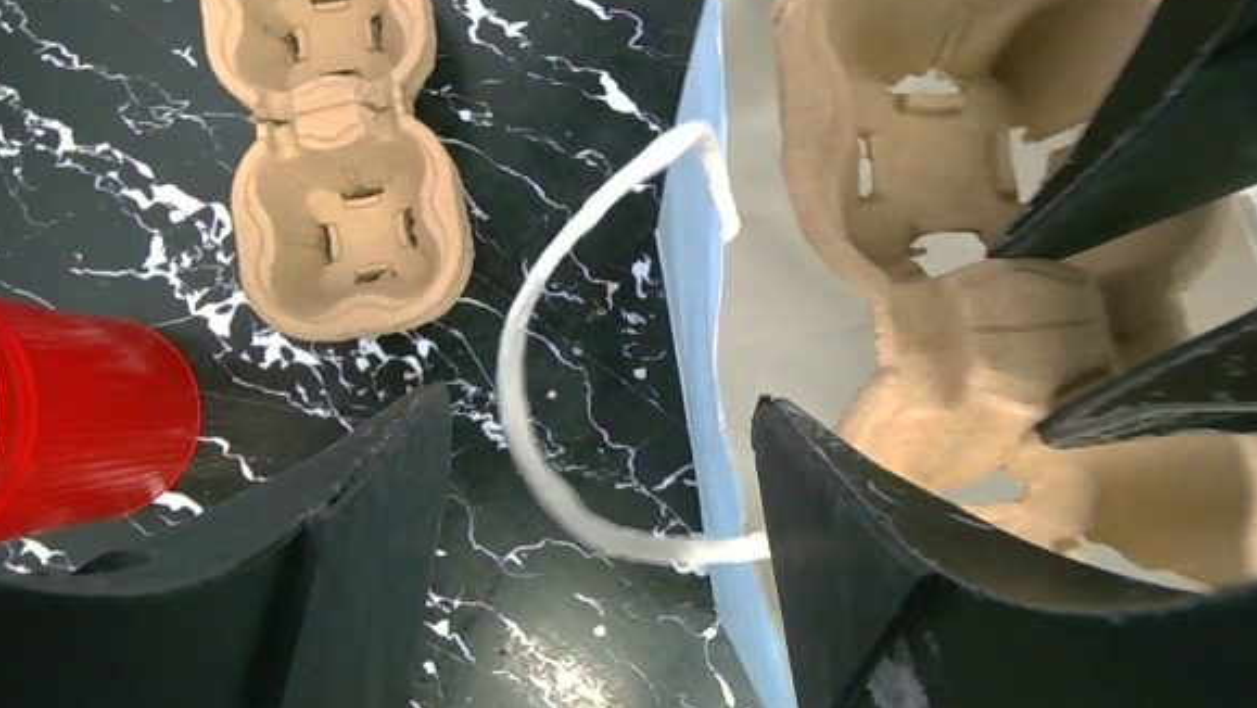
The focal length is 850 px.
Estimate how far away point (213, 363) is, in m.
0.458
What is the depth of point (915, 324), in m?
0.189
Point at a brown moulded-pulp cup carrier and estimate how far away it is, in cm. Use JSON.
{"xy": [350, 220], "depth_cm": 44.1}
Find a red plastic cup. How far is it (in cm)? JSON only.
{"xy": [96, 396], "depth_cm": 36.4}
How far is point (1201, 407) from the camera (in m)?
0.142
